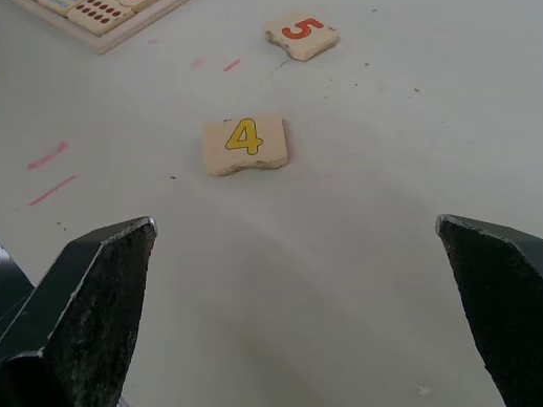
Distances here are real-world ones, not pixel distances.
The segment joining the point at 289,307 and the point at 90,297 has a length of 8 centimetres.
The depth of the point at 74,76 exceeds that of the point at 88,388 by 16 centimetres.
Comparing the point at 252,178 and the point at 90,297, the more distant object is the point at 252,178.
